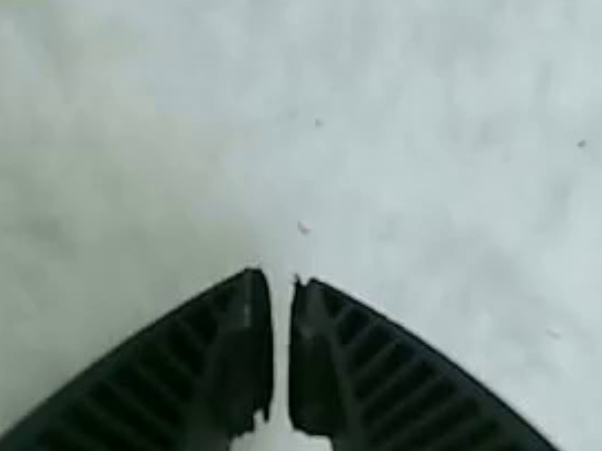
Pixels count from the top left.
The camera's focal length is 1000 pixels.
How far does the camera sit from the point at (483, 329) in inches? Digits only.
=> 5.1
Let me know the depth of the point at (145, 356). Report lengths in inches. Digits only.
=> 4.5
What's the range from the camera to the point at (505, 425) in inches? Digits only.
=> 4.1
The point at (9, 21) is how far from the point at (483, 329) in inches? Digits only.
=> 2.9
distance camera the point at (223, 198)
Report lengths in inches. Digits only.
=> 5.1
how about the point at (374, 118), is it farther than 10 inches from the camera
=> nope
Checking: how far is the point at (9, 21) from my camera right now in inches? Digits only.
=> 5.2
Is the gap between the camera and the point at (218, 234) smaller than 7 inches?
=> yep
